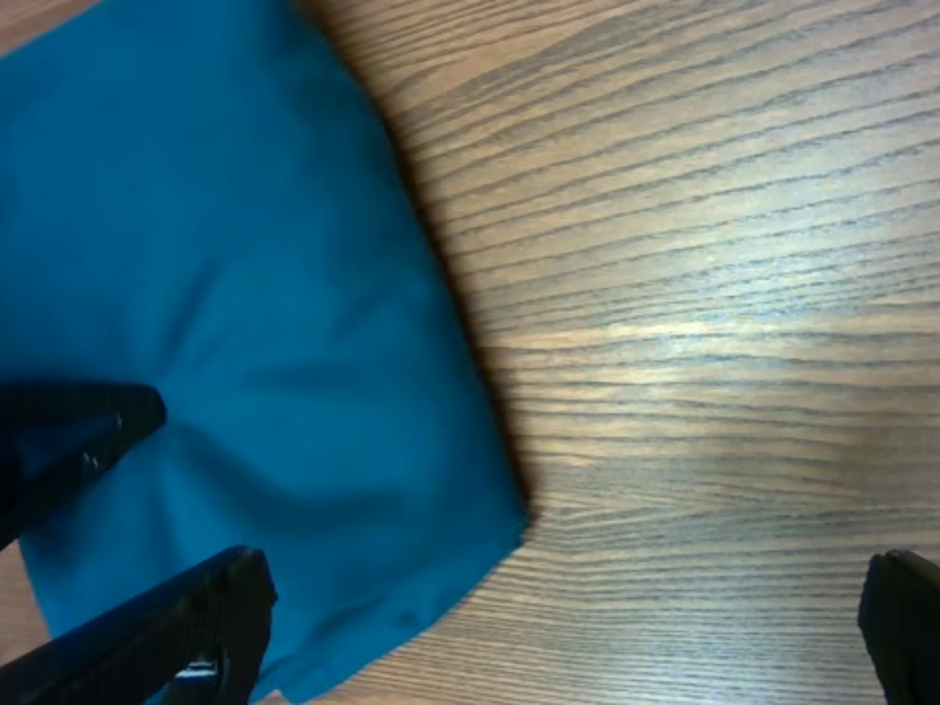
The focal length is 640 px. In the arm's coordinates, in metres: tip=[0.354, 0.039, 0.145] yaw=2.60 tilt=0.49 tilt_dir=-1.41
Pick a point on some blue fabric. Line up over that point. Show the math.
Blue fabric: pixel (187, 247)
Going straight down, the gripper lands at: (702, 420)
Offset right in the image ≈ -0.207 m
Offset up in the image ≈ 0.066 m
Image right, in the arm's axes = (cos(yaw), sin(yaw)) = (cos(2.60), sin(2.60)) = (-0.857, 0.516)
Image up, in the arm's axes = (-sin(yaw), cos(yaw)) = (-0.516, -0.857)
Move = offset right × image right + offset up × image up = -0.207 × (-0.857, 0.516) + 0.066 × (-0.516, -0.857) = (0.143, -0.163) m
Target = tip + move = (0.354, 0.039) + (0.143, -0.163) = (0.497, -0.124) m
Length of the move = √(0.143² + (-0.163)²) = 0.217 m
Lined up to begin with (within 0.02 m)? 0.217 ≥ 0.02, so no
